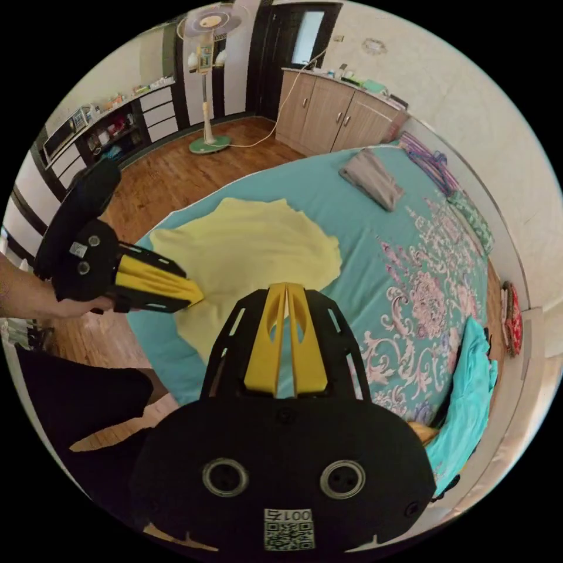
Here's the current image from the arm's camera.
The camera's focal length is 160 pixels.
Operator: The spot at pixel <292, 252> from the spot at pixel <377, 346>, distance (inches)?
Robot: It's about 10.8 in.
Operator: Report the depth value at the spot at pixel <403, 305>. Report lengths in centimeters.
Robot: 35.3 cm.
